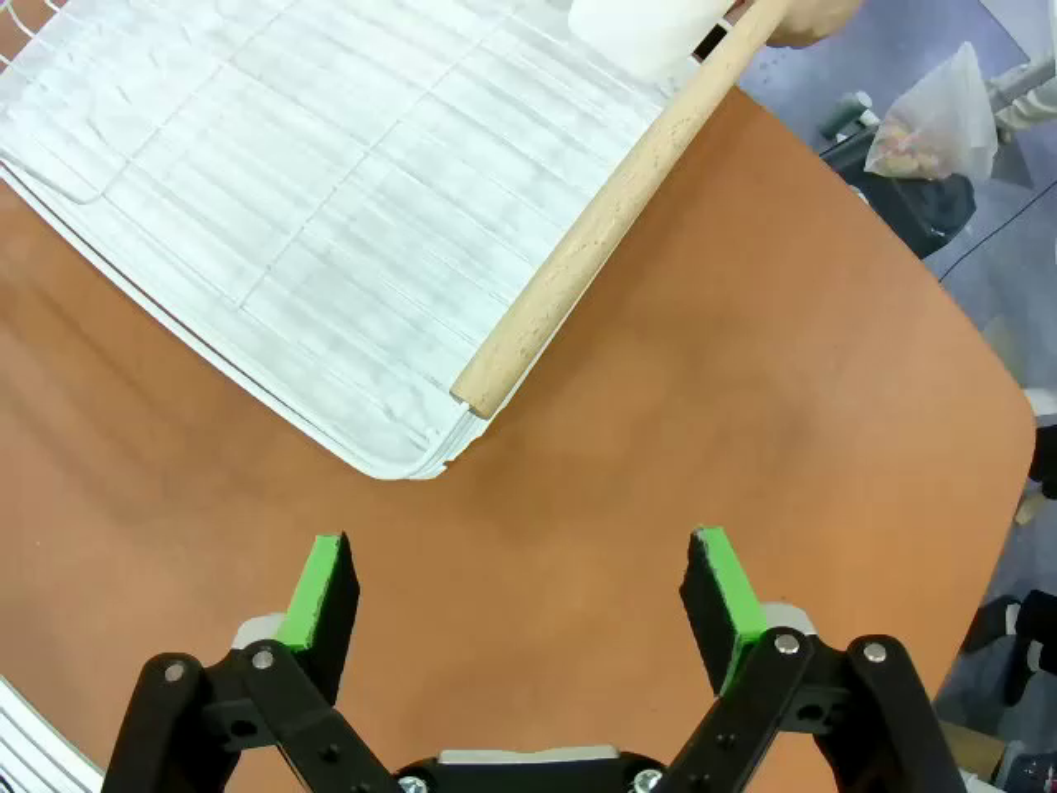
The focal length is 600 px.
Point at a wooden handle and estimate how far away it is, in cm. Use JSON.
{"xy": [573, 263], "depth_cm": 16.6}
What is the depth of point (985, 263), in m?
1.346
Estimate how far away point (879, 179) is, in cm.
95.6
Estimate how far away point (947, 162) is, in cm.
87.2
